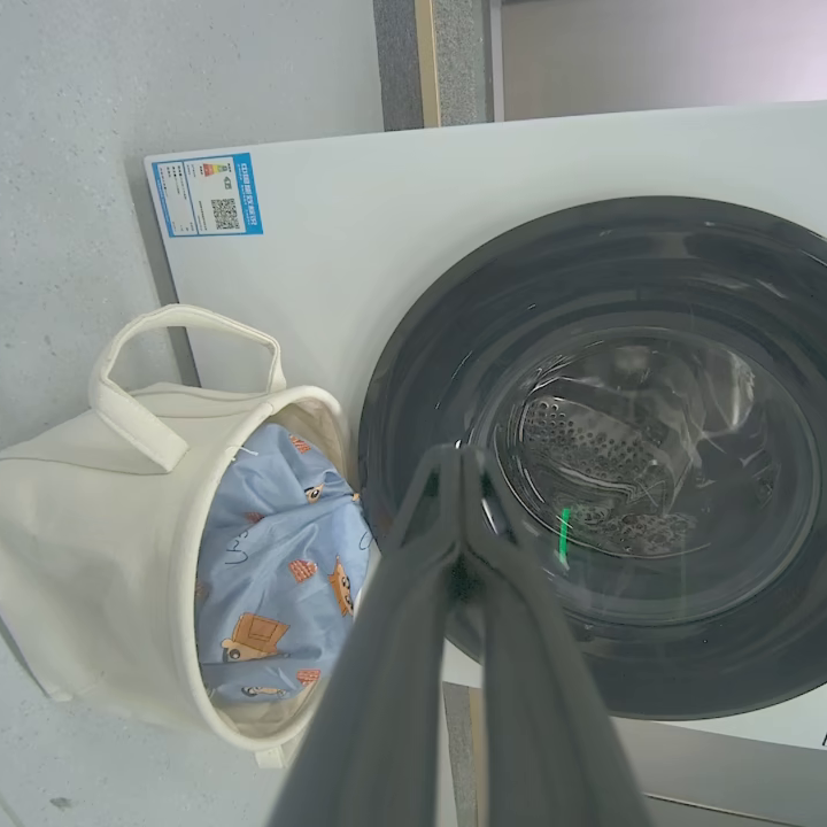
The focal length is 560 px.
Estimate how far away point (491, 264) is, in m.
0.42
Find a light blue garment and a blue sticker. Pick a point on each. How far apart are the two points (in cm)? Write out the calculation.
Light blue garment: at (287, 538), depth ~ 45.9 cm
Blue sticker: at (206, 185), depth ~ 48.8 cm
Difference across the image ~ 31.3 cm
Depth difference = 48.8 - 45.9 = 2.9 cm
Total distance = sqrt(difference across the image**2 + depth difference**2) = sqrt(31.3**2 + 2.9**2) = 31.4 cm
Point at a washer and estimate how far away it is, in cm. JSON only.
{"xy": [793, 323], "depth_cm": 40.1}
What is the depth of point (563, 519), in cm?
58.1
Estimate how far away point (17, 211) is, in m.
0.41
